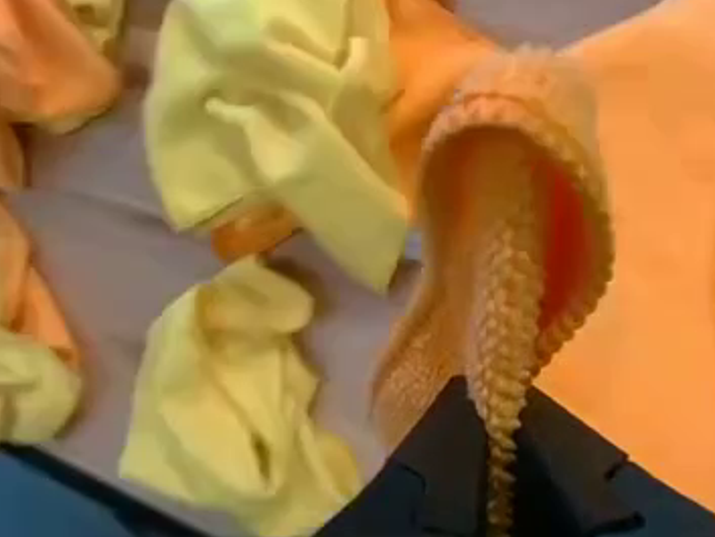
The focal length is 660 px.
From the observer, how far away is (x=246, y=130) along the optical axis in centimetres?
40.0

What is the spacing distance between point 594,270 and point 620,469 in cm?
3.2

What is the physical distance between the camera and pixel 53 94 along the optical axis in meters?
0.510

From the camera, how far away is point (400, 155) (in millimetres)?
403

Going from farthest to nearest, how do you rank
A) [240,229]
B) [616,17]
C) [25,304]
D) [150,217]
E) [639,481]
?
[25,304] > [150,217] > [240,229] > [616,17] > [639,481]

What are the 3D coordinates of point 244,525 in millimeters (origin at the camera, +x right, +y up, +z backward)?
(-84, -193, -499)

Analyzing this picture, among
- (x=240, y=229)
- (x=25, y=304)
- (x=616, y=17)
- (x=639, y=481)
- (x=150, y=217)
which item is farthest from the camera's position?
(x=25, y=304)

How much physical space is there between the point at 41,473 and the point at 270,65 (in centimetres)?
42.9

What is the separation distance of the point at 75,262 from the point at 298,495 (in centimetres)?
27.0

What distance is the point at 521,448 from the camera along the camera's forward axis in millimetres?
80

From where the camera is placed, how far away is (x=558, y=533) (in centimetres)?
6.5

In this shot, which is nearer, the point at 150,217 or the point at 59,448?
the point at 150,217

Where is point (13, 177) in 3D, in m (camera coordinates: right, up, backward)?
(-0.276, 0.073, -0.570)

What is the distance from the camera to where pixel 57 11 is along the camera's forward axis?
485mm

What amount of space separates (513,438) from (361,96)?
1.046ft

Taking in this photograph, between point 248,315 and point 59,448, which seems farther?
point 59,448

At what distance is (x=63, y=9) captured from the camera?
0.495 metres

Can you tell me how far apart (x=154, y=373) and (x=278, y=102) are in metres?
0.196

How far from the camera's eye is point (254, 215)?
0.430m

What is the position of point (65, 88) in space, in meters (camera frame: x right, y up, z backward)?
(-0.210, 0.131, -0.510)

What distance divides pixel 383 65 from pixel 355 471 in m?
0.265

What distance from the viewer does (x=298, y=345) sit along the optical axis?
0.469 metres

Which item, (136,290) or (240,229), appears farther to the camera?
(136,290)
